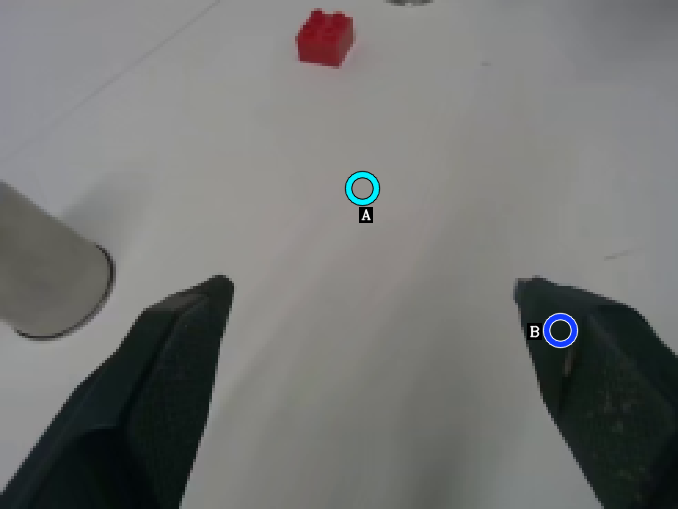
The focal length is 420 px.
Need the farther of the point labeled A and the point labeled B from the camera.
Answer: the point labeled A
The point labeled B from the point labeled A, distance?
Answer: about 0.167 m
